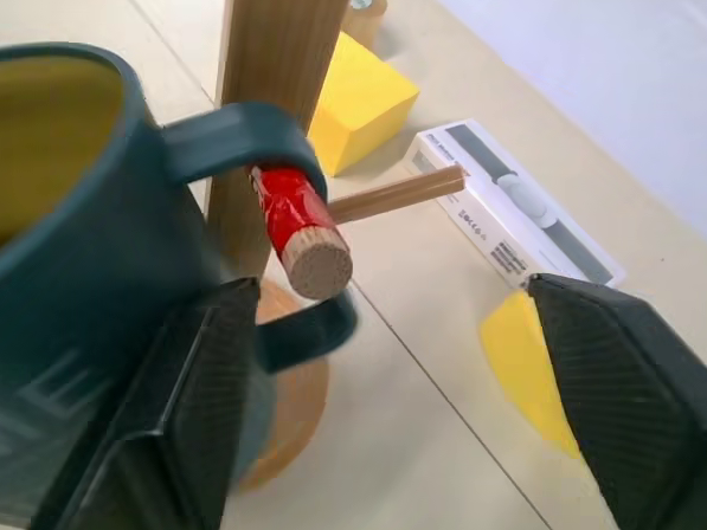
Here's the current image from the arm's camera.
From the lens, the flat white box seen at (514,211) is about 361 millimetres away.
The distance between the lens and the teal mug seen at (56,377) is 65 millimetres.
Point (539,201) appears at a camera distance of 377 millimetres.
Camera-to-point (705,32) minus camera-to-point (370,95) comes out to 67 millimetres.
